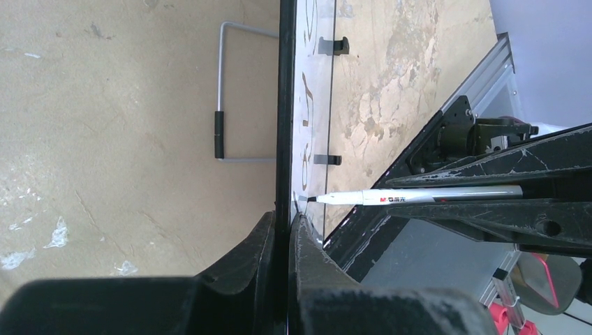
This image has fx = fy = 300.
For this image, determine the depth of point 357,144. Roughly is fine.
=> 47 centimeters
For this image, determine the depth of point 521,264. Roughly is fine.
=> 101 centimeters
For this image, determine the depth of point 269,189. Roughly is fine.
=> 39 centimeters
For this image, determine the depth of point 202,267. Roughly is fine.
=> 36 centimeters
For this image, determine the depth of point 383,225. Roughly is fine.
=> 52 centimeters
